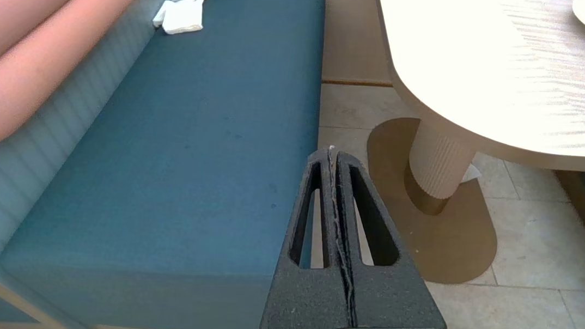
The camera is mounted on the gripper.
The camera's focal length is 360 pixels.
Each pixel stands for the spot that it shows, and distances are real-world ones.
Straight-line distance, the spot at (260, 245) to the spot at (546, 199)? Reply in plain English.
Taking depth into account, the spot at (260, 245) and the spot at (546, 199) are 104.2 cm apart.
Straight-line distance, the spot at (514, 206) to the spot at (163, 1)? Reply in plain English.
Taking depth into account, the spot at (514, 206) and the spot at (163, 1) are 133.7 cm apart.
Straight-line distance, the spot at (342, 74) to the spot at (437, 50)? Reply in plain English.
Taking depth into account, the spot at (342, 74) and the spot at (437, 50) are 118.2 cm apart.
